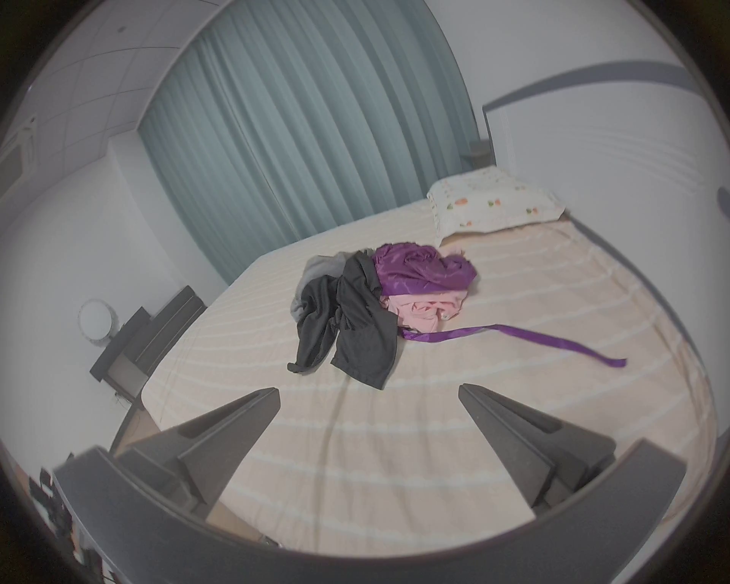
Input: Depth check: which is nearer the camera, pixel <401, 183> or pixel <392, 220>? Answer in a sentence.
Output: Pixel <392, 220> is the nearer one.
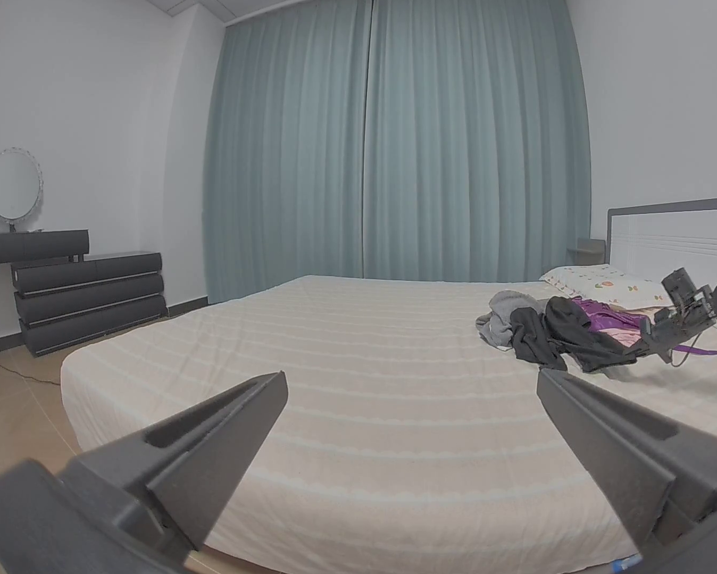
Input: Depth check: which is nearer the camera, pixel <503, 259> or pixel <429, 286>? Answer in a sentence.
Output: Pixel <429, 286> is the nearer one.
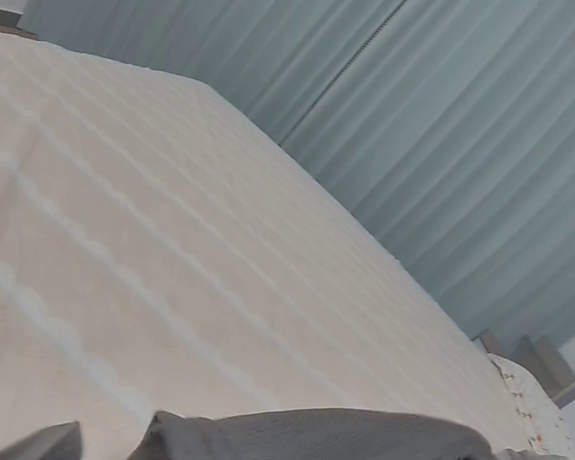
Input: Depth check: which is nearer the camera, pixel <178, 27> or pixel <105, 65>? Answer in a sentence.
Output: Pixel <105, 65> is the nearer one.
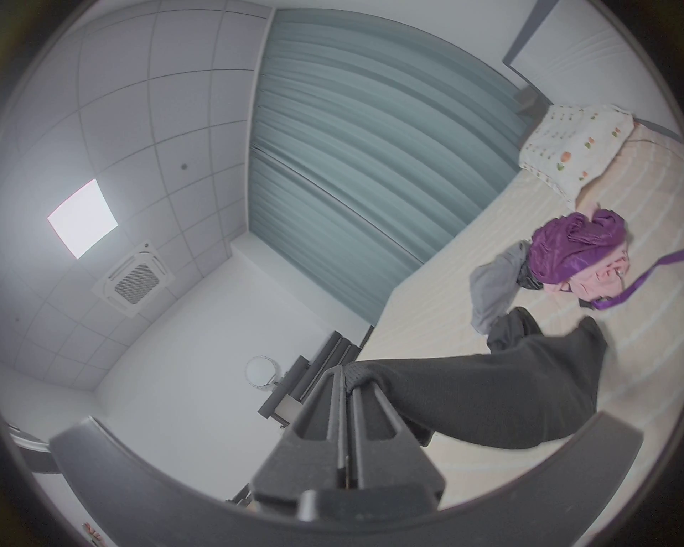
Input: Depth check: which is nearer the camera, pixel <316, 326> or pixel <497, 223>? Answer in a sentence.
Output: Pixel <497, 223> is the nearer one.
